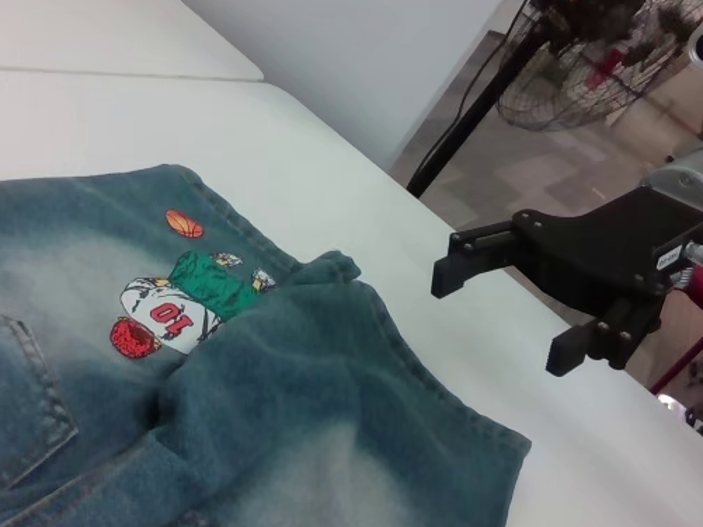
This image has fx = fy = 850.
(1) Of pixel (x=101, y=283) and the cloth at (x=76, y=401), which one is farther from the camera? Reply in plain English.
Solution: Farther: pixel (x=101, y=283)
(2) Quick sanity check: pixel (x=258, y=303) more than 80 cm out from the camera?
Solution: no
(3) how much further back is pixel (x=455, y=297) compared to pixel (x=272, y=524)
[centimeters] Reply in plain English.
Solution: Roughly 35.8 cm farther from the camera.
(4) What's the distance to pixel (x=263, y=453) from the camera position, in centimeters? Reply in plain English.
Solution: It's roughly 38.8 cm from the lens.
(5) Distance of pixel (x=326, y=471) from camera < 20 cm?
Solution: no
